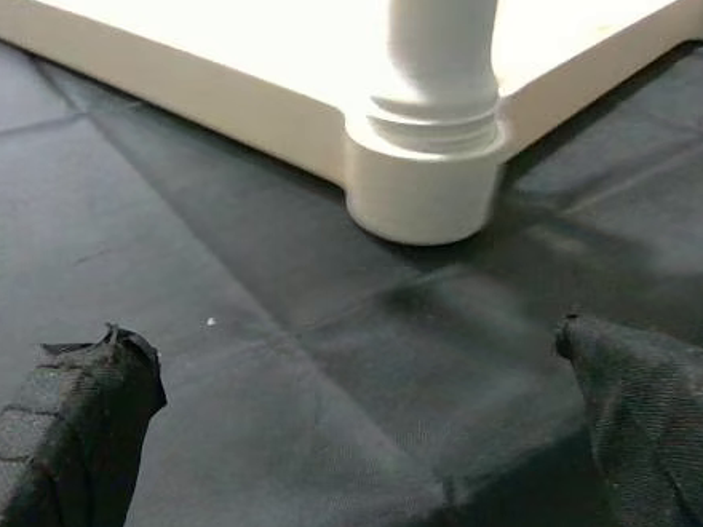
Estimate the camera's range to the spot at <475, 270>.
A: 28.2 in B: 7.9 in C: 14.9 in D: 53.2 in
B

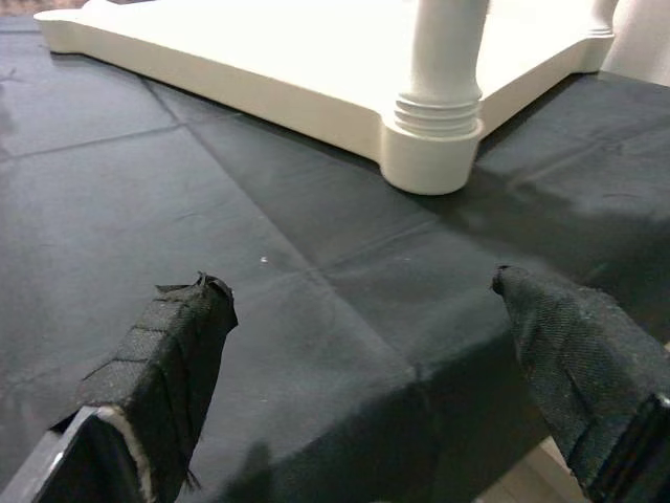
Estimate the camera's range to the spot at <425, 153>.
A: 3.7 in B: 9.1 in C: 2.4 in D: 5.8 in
B

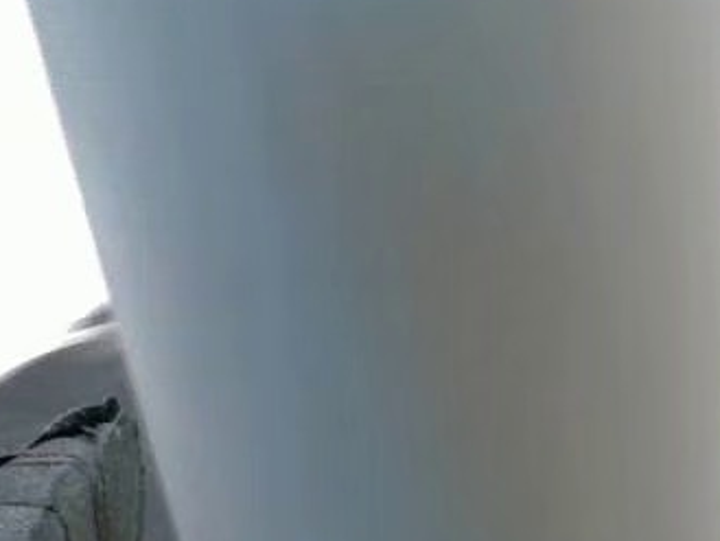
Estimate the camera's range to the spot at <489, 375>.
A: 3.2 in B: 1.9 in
B

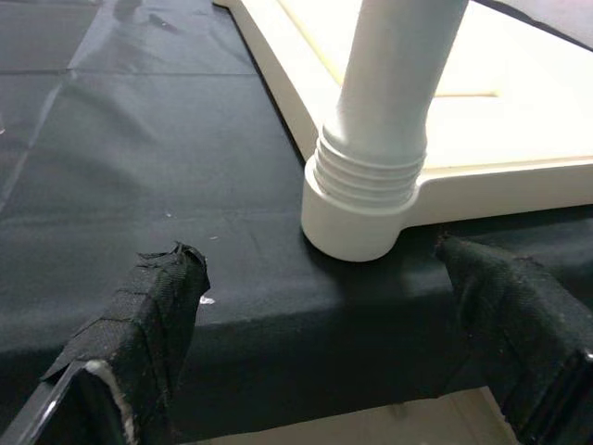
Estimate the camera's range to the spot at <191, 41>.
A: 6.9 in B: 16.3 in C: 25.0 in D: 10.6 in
B

